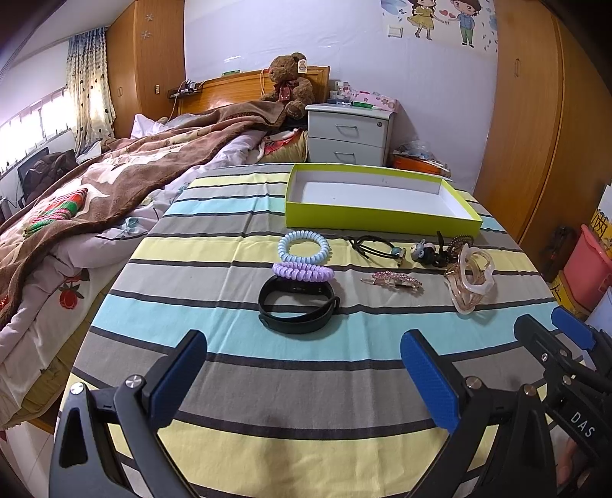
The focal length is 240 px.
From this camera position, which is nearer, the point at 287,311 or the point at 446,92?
the point at 287,311

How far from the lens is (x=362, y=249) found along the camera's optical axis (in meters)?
0.249

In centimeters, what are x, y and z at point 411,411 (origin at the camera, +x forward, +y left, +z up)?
(12.5, -7.4, -10.0)

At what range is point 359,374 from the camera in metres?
0.150

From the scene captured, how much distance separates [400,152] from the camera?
120.0 centimetres

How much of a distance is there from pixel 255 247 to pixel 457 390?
22.9 centimetres

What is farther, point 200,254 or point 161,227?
point 161,227

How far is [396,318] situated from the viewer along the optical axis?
186 millimetres

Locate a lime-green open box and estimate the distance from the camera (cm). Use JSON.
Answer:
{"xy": [379, 220], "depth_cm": 26.6}

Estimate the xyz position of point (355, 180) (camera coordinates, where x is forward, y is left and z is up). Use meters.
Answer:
(0.378, -0.090, 0.141)

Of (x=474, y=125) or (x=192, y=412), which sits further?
(x=474, y=125)

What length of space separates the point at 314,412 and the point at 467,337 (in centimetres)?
14.7

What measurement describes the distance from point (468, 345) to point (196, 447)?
0.224 meters

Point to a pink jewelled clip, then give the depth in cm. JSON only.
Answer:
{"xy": [392, 282], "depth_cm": 21.6}

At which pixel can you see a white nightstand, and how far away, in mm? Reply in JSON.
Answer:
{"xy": [348, 134], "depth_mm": 958}

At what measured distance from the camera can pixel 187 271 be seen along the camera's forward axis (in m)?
0.226

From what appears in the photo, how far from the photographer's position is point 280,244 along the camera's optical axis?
0.249 m

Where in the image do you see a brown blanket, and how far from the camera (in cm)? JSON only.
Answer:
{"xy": [115, 184], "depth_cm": 56.6}

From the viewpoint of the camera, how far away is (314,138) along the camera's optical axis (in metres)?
1.035

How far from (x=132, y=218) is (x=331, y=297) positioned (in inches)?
20.25

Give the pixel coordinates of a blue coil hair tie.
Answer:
(304, 247)

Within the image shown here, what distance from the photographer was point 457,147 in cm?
108.9

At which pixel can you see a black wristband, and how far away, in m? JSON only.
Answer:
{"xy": [298, 305], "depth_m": 0.199}
